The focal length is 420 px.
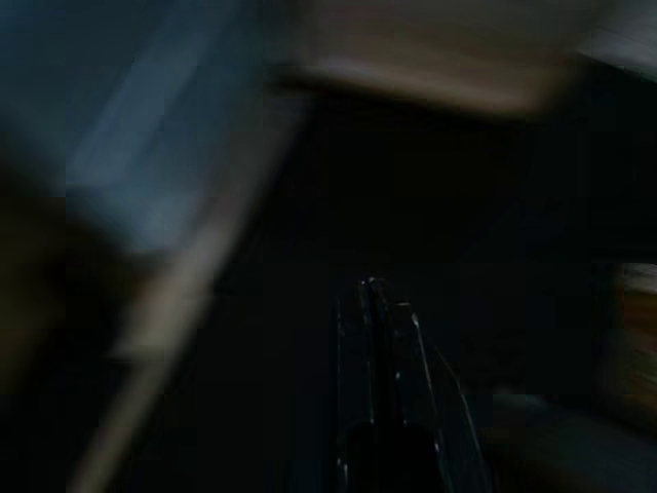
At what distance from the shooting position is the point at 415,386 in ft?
0.234

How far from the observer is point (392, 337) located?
8.1cm

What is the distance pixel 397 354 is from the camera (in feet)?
0.253
